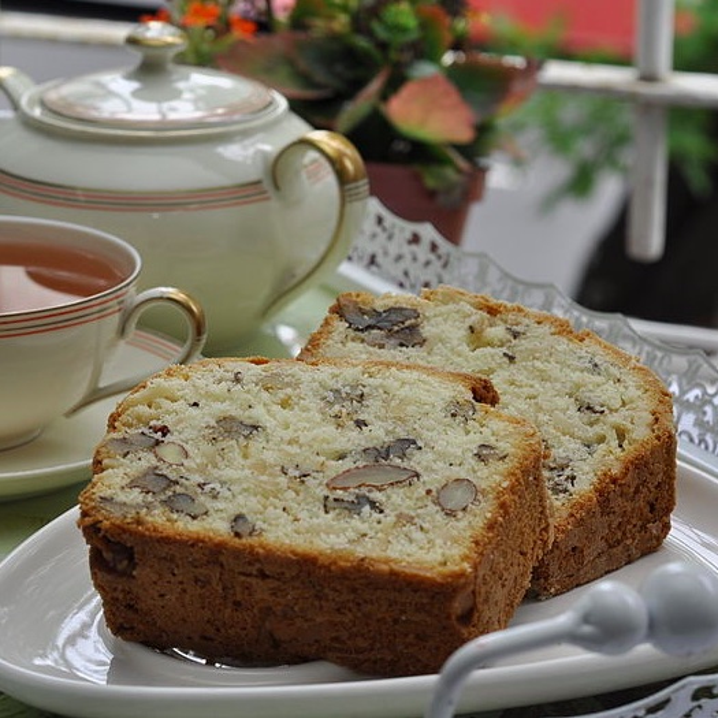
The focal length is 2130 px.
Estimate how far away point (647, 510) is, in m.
0.582
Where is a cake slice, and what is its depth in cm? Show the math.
Pixel: (313, 514)
Opposite edges: (84, 510), (547, 514)
Span in the image = √((547 - 84)² + (514 - 510)²) = 463 px
True span ≈ 11.7 cm
Distance = focal length × true span / span in the image = 2130 × 11.7 / 463 = 53.8 cm
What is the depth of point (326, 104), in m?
0.859
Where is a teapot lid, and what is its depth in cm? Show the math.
Pixel: (159, 90)
Opposite edges: (47, 88), (276, 96)
Span in the image = √((276 - 47)² + (96 - 88)²) = 229 px
True span ≈ 7.5 cm
Distance = focal length × true span / span in the image = 2130 × 7.5 / 229 = 69.8 cm
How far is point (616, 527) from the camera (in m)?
0.574
